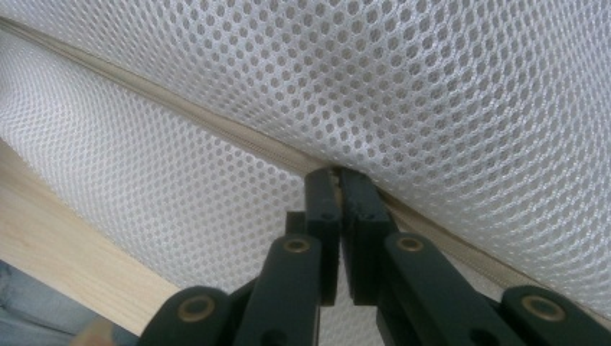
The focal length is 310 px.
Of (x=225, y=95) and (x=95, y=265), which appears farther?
(x=95, y=265)

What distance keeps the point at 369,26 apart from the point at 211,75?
6.5 cm

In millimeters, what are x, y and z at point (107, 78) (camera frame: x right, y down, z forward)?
(-86, -41, 135)

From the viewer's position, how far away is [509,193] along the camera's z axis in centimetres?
11.4

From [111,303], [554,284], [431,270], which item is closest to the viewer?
[431,270]

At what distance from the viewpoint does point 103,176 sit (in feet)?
0.472

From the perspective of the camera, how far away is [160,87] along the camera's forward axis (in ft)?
0.400

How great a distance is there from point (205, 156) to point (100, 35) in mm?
71

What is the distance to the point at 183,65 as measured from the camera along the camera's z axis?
0.396 feet

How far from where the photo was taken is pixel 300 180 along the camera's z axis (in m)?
0.107

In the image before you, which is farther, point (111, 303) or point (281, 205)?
point (111, 303)

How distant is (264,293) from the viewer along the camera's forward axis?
56mm

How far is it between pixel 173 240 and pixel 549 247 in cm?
13.9

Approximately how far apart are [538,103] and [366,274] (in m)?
0.092

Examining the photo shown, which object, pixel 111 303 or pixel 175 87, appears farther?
pixel 111 303

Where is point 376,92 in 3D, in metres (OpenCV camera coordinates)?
(0.024, -0.027, 0.105)

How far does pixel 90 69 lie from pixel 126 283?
12.1 cm

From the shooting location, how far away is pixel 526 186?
4.49 inches

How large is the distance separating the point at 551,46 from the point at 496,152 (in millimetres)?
44

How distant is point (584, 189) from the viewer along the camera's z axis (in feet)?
0.313

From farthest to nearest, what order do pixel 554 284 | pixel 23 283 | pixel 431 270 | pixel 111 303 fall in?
1. pixel 23 283
2. pixel 111 303
3. pixel 554 284
4. pixel 431 270

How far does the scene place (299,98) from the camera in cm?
11.1

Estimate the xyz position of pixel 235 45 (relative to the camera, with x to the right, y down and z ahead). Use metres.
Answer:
(-0.020, -0.037, 0.091)
